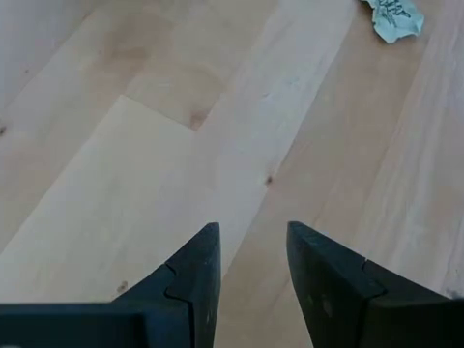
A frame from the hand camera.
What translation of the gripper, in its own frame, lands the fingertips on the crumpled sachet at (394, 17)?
Right: 9.8 centimetres, then up: 8.3 centimetres, then forward: 12.2 centimetres.
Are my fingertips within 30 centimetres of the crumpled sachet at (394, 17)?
Yes.
